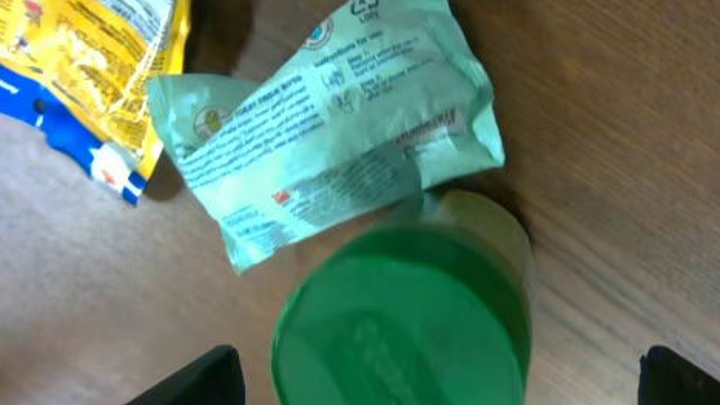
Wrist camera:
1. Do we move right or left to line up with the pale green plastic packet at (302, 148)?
left
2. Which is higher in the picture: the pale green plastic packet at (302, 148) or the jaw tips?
the pale green plastic packet at (302, 148)
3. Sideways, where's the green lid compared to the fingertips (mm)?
left 8 mm
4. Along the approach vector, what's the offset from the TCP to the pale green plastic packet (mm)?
about 77 mm
